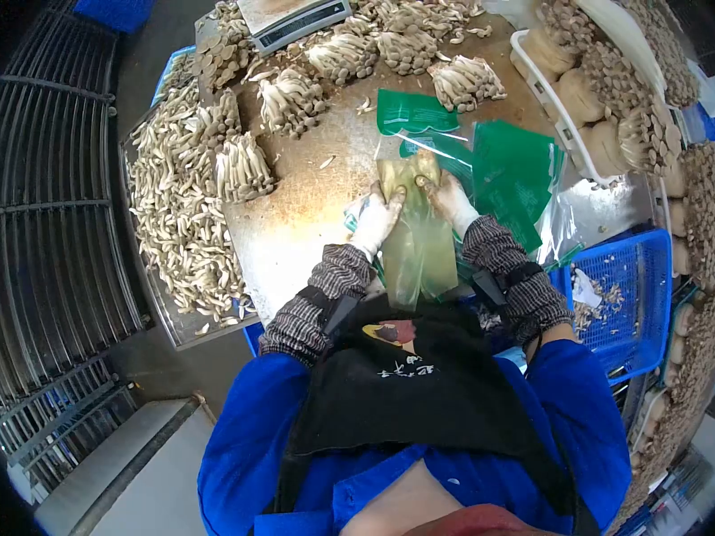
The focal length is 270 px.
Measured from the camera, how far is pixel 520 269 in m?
0.372

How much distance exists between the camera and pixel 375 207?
0.479m

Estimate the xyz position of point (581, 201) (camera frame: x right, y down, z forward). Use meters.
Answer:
(0.582, -0.175, 0.523)

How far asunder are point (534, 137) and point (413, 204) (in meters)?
0.391

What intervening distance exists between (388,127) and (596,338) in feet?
3.659

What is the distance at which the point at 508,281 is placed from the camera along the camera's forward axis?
37.7cm

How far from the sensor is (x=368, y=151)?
57.7 cm

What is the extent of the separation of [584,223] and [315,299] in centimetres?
68.0

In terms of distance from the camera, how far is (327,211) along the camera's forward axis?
607mm

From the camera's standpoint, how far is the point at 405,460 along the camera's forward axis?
0.181 m

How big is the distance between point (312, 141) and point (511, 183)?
0.476m

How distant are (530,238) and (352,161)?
18.21 inches

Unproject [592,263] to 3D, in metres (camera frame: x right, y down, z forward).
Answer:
(0.873, -0.015, 0.740)

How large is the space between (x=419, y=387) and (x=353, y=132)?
543mm

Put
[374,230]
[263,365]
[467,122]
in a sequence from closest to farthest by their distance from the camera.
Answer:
[263,365]
[374,230]
[467,122]

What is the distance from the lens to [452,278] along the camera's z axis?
1.827 ft

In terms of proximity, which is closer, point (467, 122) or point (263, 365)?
point (263, 365)

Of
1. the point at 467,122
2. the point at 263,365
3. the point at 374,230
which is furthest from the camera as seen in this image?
the point at 467,122

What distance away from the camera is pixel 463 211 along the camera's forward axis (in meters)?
0.442

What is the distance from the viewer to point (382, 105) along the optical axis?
54.7 centimetres

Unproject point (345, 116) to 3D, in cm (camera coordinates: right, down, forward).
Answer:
(-3.1, -35.3, 56.8)

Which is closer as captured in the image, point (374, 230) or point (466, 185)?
point (374, 230)
